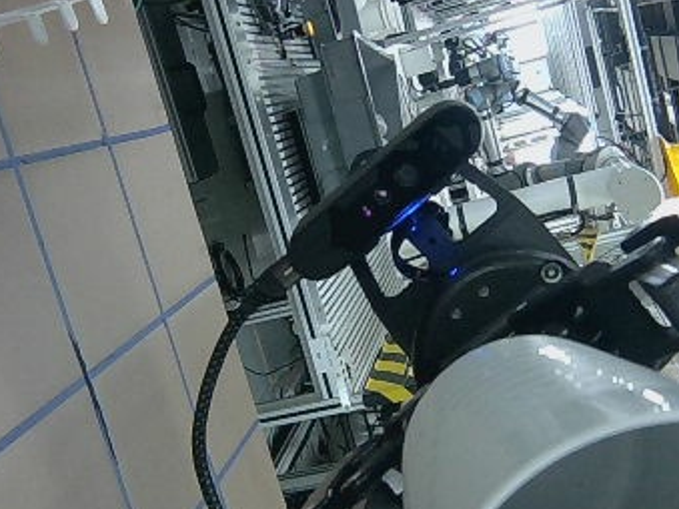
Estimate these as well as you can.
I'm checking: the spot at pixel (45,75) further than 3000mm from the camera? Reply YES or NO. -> NO
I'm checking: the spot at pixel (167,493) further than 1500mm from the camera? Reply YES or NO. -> NO
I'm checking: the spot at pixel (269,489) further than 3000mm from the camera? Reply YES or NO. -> NO
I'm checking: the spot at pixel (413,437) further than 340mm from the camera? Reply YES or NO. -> NO
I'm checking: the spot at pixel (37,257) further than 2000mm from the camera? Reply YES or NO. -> NO
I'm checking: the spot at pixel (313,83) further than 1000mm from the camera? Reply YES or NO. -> YES
